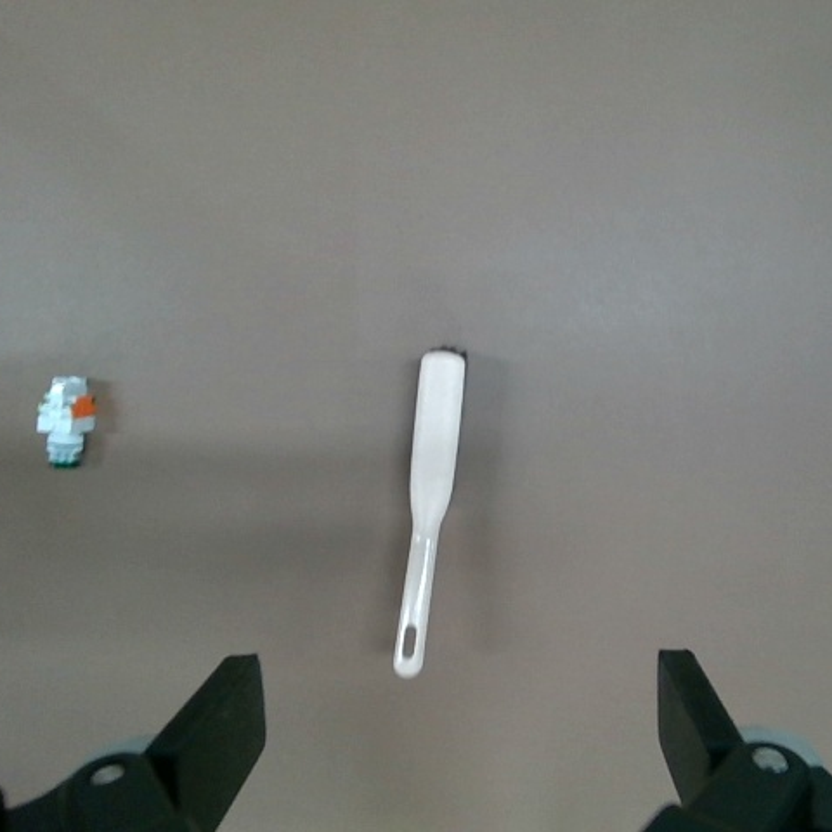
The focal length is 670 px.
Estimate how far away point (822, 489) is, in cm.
63.0
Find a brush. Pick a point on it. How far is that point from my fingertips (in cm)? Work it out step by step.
Where the fingertips would meet: at (460, 663), depth ≈ 16.4 cm
Brush: at (432, 468), depth ≈ 58.4 cm
Ahead = object depth − fingertip depth = 58.4 − 16.4 = 42.0 cm
Right of the fingertips ≈ -5.2 cm
Down from the fingertips ≈ -1.6 cm
Total distance = √(ahead² + right² + down²) = √(42.0² + (-5.2)² + (-1.6)²) = 42.4 cm
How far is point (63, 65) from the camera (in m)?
0.594
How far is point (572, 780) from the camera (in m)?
0.660
